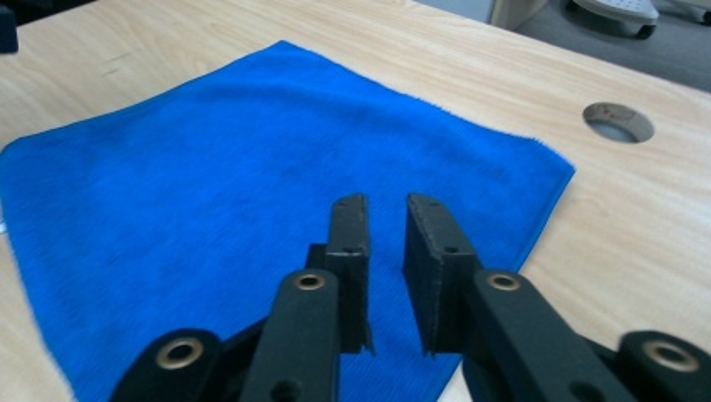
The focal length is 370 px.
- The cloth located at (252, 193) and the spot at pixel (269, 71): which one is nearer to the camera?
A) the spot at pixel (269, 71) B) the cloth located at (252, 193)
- B
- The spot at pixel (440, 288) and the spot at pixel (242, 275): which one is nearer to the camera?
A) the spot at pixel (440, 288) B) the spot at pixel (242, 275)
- A
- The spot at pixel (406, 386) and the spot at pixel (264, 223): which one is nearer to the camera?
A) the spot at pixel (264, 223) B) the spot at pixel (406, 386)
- B
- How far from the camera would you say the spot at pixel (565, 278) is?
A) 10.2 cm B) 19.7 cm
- B
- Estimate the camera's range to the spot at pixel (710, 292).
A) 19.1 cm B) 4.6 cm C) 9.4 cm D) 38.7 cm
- A
